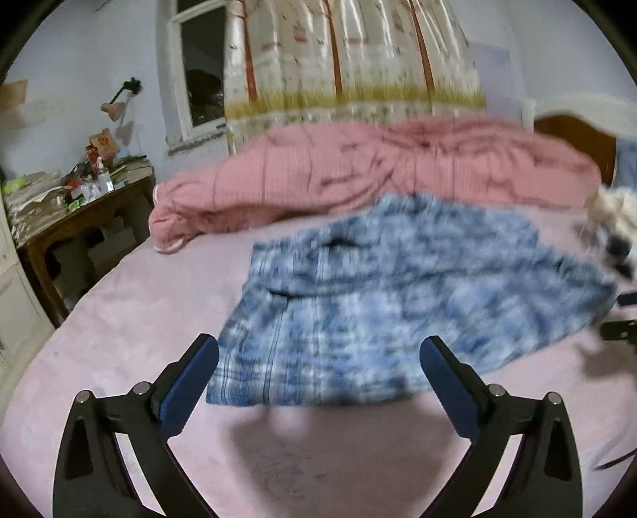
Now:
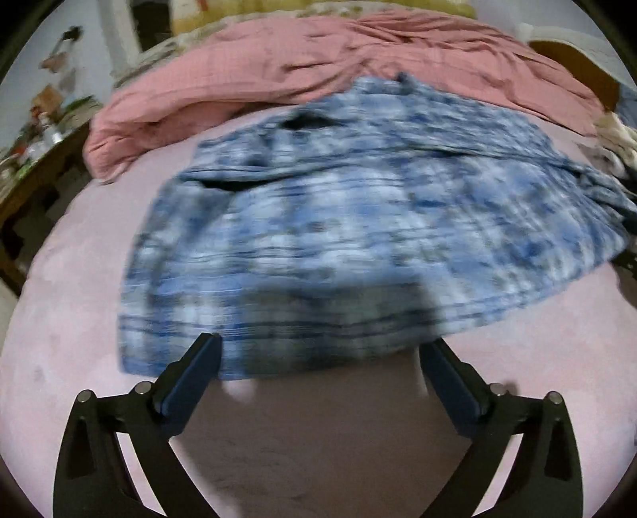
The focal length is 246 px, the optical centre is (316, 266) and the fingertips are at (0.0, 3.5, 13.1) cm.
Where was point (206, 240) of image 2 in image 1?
[272, 329]
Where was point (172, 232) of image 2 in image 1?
[250, 321]
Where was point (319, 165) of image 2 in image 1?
[347, 287]
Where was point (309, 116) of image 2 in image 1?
[343, 239]
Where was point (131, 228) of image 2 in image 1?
[201, 302]
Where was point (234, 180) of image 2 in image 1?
[291, 291]
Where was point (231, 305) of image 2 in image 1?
[289, 368]
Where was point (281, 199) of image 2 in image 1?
[321, 308]
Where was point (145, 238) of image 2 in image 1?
[234, 322]
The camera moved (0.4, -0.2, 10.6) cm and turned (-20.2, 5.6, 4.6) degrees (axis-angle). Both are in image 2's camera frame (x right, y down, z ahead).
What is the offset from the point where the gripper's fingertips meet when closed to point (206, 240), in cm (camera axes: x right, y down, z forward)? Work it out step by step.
In image 1: (272, 329)
Lens distortion: too large to triangulate
Depth ~ 15.4 cm
Right of the camera ~ -7.5 cm
Down from the camera ~ -1.8 cm
Offset = (right, down, depth) - fingertips = (-7.5, -1.8, 15.4) - (0.0, 3.5, 13.1) = (-7.5, -5.3, 2.3) cm
Would closing now pinch that exact spot? no
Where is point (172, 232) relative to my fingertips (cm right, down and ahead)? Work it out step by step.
In image 1: (250, 321)
Lens distortion: too large to triangulate
Depth ~ 15.4 cm
Right of the camera ~ -10.4 cm
Down from the camera ~ -2.4 cm
Offset = (right, down, depth) - fingertips = (-10.4, -2.4, 15.4) - (0.0, 3.5, 13.1) = (-10.4, -5.9, 2.3) cm
Would closing now pinch that exact spot? no
